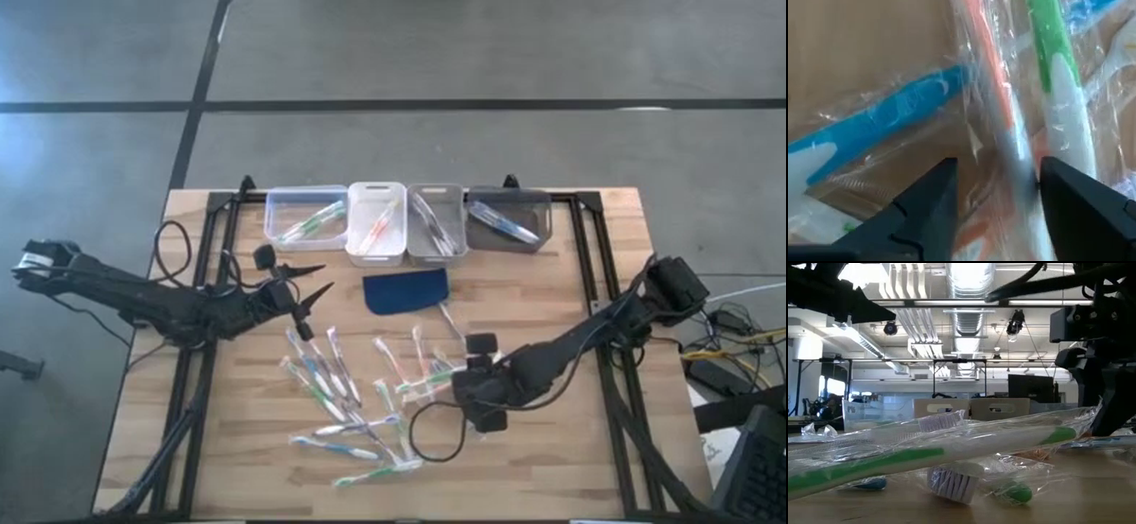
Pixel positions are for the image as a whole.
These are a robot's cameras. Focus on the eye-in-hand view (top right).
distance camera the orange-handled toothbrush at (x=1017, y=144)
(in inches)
4.2 in

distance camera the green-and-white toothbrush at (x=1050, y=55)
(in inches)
4.3 in

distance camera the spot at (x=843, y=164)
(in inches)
4.1 in

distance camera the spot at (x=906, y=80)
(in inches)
4.6 in

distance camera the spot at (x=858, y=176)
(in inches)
4.5 in

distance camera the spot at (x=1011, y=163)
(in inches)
4.3 in

